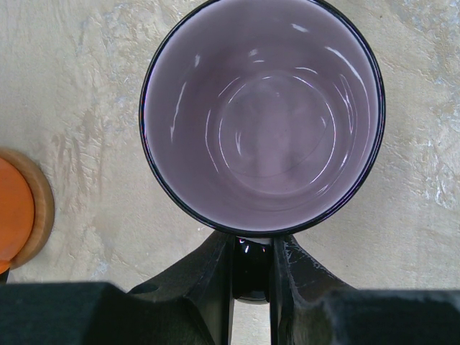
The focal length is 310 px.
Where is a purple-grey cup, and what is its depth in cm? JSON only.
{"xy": [252, 77], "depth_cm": 14.9}
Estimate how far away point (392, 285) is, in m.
0.196
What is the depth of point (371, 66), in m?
0.106
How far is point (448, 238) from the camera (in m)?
0.192
